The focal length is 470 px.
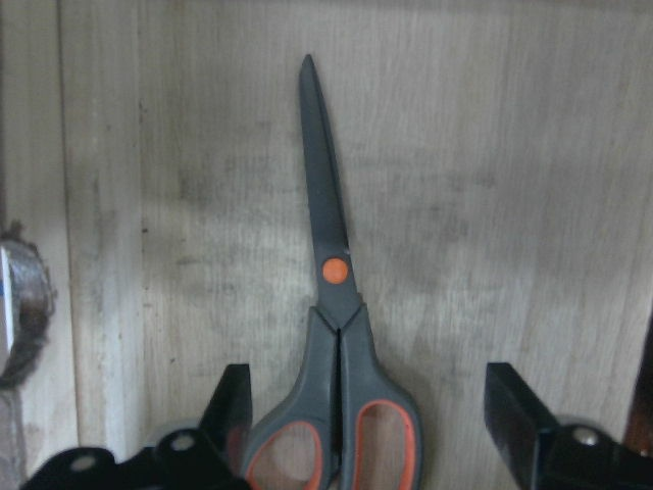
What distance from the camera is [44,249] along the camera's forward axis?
0.13 m

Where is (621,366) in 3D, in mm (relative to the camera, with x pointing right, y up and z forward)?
(125, -53, 202)

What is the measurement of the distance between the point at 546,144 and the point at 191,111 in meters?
0.14

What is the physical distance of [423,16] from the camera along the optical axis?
6.80 inches

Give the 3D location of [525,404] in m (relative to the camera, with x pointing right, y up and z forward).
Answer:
(0.051, -0.042, 0.123)

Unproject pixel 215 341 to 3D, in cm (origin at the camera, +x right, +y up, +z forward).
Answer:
(-4.6, -3.9, 19.0)

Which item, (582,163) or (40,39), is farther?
(582,163)

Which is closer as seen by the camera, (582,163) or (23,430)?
(23,430)

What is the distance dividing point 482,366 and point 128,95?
0.17 metres

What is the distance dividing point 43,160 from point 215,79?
0.07m

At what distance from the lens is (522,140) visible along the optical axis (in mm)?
181

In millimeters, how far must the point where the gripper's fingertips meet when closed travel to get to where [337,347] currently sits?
32

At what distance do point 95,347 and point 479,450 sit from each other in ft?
0.52

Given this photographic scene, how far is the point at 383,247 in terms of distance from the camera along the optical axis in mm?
186

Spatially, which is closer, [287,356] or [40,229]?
[40,229]

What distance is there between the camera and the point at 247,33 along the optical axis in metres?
0.17

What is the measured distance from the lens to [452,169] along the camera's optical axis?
0.596ft

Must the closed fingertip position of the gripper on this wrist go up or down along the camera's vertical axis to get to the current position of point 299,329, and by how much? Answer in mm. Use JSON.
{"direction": "up", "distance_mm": 24}

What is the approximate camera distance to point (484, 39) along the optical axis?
175 millimetres

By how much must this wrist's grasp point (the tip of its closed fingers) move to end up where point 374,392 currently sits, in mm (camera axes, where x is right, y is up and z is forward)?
(5, 0, 25)

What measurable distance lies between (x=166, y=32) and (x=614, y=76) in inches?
6.59

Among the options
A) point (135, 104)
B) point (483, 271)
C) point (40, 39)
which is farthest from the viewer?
point (483, 271)

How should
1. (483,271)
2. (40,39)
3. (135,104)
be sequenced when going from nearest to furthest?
(40,39)
(135,104)
(483,271)

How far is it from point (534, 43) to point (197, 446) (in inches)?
6.87

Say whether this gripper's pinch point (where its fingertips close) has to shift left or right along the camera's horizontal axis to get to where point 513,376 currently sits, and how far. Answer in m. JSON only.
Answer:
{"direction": "right", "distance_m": 0.042}

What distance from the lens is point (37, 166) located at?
126mm

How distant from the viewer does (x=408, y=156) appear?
180mm
